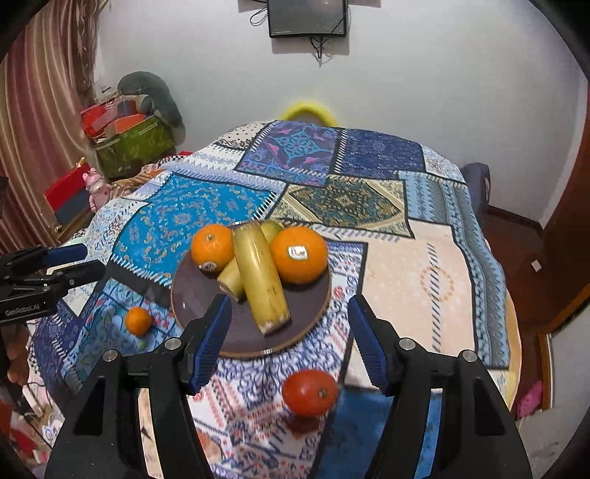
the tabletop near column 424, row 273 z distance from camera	11 inches
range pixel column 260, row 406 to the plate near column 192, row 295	6 inches
